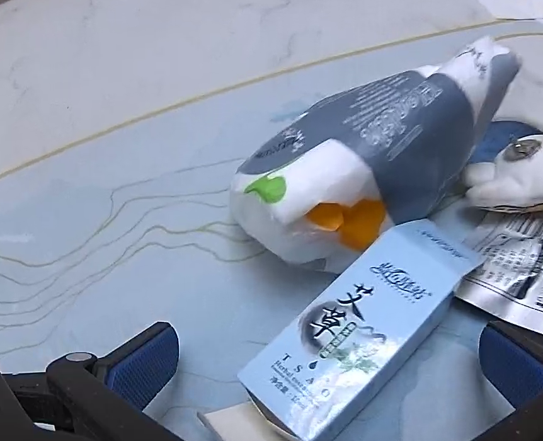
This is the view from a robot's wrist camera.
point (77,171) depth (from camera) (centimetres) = 24
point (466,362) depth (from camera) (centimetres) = 15
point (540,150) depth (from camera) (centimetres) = 18
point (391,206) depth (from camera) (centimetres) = 16
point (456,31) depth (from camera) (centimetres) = 30
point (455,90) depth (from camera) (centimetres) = 15
